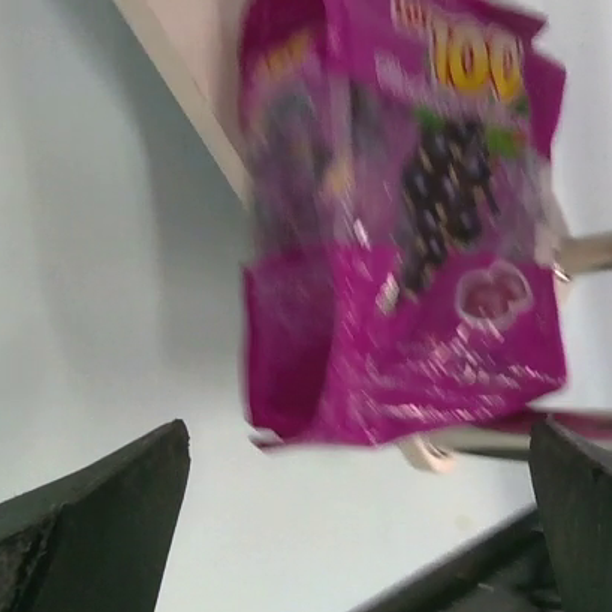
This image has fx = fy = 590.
[request] Along the tool's pointing axis, how far past the tip is the purple bag at (404, 225)? Tell me briefly.
[reply] About 3.3 inches.
[request] In the left-right direction, how far is the purple bag at (404, 225) from the fingers? Tell me briefly.
[reply] For the purple bag at (404, 225): 0.7 inches to the right.
